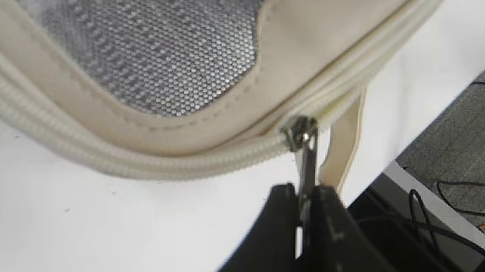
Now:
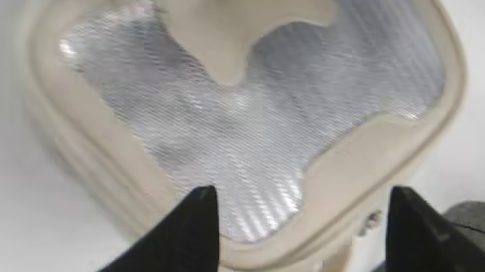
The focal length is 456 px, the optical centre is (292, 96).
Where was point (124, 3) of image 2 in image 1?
out of view
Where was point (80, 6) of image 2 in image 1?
out of view
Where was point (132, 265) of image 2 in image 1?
on the gripper
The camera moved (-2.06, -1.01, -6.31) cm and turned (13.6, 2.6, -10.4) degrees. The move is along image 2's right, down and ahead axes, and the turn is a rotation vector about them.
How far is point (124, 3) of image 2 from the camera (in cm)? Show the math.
Same point in image 1: out of view, so can't triangulate
Depth by eye ≈ 18.6 cm
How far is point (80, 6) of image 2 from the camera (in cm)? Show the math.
Same point in image 1: out of view, so can't triangulate
Depth by eye ≈ 17.8 cm
